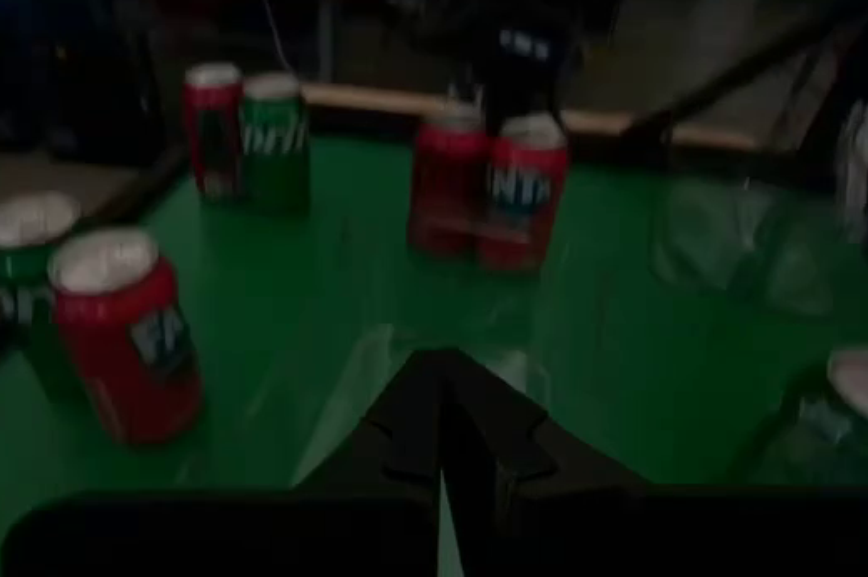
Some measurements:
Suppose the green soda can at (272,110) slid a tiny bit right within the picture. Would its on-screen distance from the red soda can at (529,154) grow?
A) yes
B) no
B
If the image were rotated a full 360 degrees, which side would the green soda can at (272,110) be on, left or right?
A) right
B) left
B
